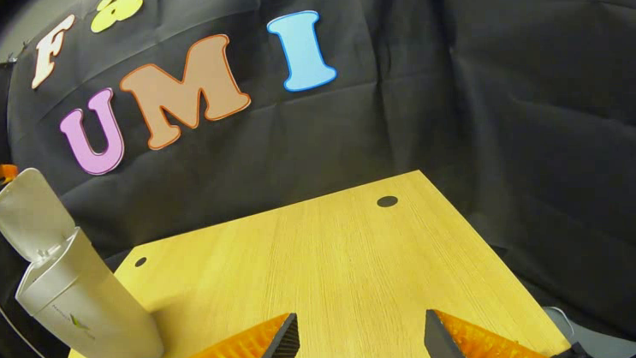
In camera coordinates, the table at pixel (x=345, y=289) has a depth of 50 cm.
From the lens, pixel (x=424, y=95) is about 92 cm away.
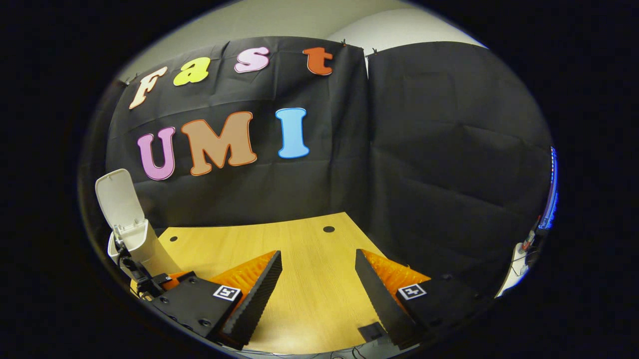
In camera coordinates, pixel (x=299, y=268) has a depth of 55 cm.
From the lens, pixel (x=384, y=95) is about 78 cm away.
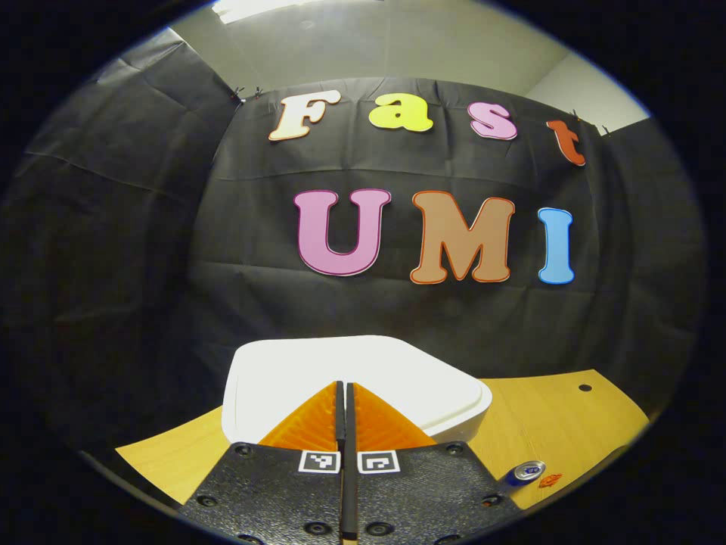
In camera coordinates, pixel (x=297, y=214) has a depth of 72 cm.
From the lens, pixel (x=220, y=306) is about 75 cm away.
